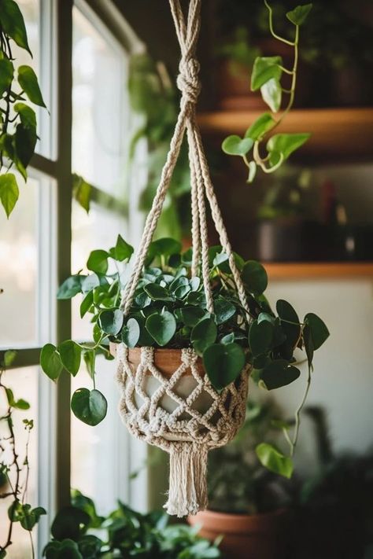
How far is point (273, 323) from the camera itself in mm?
789

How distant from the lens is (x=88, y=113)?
1.44 metres

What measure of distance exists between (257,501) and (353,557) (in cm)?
32

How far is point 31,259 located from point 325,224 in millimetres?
915

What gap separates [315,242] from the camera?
1629 millimetres

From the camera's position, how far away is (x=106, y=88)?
1.54 meters

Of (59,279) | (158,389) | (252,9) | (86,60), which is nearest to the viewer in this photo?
(158,389)

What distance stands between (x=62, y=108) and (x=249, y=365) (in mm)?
618

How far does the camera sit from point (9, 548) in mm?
966

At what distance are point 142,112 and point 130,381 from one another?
947mm

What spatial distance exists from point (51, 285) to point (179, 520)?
3.19 feet

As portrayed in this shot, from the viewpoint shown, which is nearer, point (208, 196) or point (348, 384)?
point (208, 196)

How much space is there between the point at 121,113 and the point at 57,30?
517 mm

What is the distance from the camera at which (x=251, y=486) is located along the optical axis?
1.56 m

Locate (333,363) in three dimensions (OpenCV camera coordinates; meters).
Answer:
(0.45, 0.26, 1.82)

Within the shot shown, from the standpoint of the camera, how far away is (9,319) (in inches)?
39.4

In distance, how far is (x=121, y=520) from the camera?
125 centimetres

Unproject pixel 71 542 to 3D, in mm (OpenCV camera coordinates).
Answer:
(-182, 416, 933)

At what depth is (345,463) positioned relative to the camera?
170cm

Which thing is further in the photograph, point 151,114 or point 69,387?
point 151,114

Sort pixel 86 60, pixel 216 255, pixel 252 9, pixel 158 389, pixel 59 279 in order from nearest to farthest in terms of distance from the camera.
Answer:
pixel 158 389 < pixel 216 255 < pixel 59 279 < pixel 86 60 < pixel 252 9

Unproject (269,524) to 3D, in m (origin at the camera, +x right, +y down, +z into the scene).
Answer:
(0.20, 0.60, 1.44)

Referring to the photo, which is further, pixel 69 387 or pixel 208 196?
pixel 69 387
